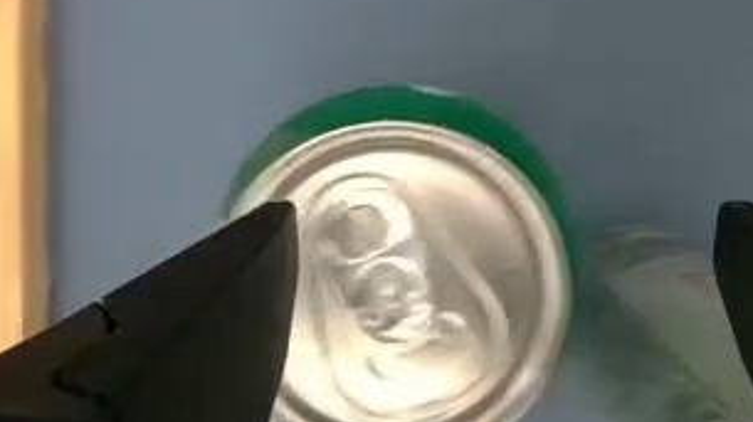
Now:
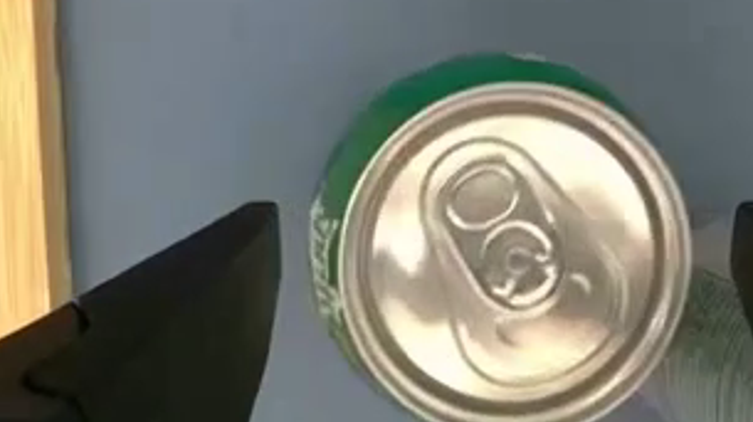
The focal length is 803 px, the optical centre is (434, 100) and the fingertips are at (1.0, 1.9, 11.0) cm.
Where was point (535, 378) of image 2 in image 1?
[407, 411]
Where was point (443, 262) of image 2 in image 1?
[320, 292]
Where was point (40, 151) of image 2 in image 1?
[22, 143]
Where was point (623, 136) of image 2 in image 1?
[505, 179]
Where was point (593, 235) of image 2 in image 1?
[470, 275]
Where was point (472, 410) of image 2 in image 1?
out of view
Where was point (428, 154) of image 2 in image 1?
[311, 185]
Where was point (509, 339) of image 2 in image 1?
[380, 371]
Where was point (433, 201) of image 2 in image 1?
[312, 231]
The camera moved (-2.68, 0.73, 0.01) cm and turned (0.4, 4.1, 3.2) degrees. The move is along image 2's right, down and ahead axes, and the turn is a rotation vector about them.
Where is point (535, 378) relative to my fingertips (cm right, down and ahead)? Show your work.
Same point in image 1: (407, 411)
Lens distortion: small
Without the rotation = (407, 411) rotated by (-0.4, -4.1, -3.2) degrees = (367, 421)
Disparity in x = 367 − 535 = -168 px
Pixels from centre = 367 − 434 = -67 px
Depth = (focal length × move right − pixels from centre × move ahead) / disparity = (803 × (-2.68) − (-67) × 0.01) / (-168) = (-2152.04 − (-0.67)) / (-168) = -2151.37 / (-168) = 12.8 cm
Right of the camera = (x − centre x) × depth / focal length = (535 − 434) × 12.8 / 803 = 1.6 cm
Down from the camera = (y − centre y) × depth / focal length = (378 − 100) × 12.8 / 803 = 4.4 cm
From the fingertips = (right, down, depth) − fingertips = (1.6, 4.4, 12.8) − (1.0, 1.9, 11.0) = (0.6, 2.5, 1.8) cm
Between the fingers? no
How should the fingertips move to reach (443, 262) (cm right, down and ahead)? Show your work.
Same point in image 1: (320, 292)
Lens distortion: small
Without the rotation = (320, 292) rotated by (-0.4, -4.1, -3.2) degrees = (272, 308)
Disparity in x = 272 − 443 = -171 px
Pixels from centre = 272 − 434 = -162 px
Depth = (focal length × move right − pixels from centre × move ahead) / disparity = (803 × (-2.68) − (-162) × 0.01) / (-171) = (-2152.04 − (-1.62)) / (-171) = -2150.42 / (-171) = 12.6 cm
Right of the camera = (x − centre x) × depth / focal length = (443 − 434) × 12.6 / 803 = 0.1 cm
Down from the camera = (y − centre y) × depth / focal length = (262 − 100) × 12.6 / 803 = 2.5 cm
From the fingertips = (right, down, depth) − fingertips = (0.1, 2.5, 12.6) − (1.0, 1.9, 11.0) = (-0.9, 0.6, 1.6) cm
Between the fingers? maybe
